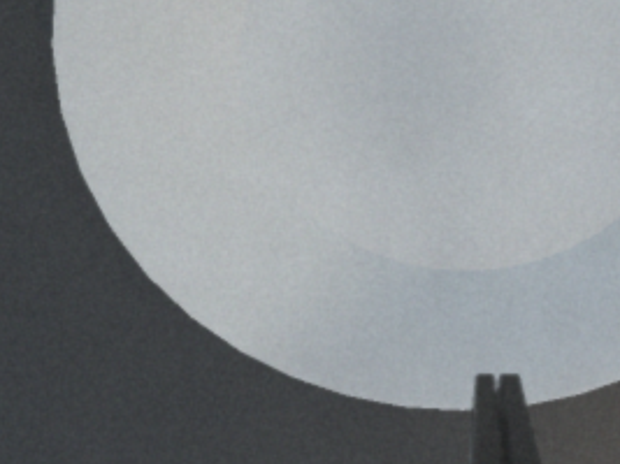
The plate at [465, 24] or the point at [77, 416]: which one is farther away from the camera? The point at [77, 416], by depth.
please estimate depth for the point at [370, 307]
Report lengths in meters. Looks like 0.21 meters.
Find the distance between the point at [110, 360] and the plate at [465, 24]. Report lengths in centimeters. It comes to 17 centimeters.
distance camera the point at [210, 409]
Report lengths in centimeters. Estimated at 26 centimeters.
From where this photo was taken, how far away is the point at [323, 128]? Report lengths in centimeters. That's 18 centimeters.
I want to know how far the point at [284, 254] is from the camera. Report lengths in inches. About 8 inches from the camera.
